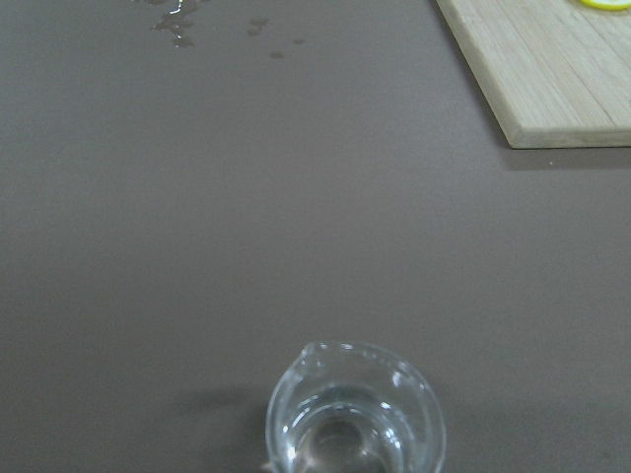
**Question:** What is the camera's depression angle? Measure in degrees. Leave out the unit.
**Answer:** 51

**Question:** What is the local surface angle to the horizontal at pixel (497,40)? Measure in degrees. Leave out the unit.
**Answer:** 0

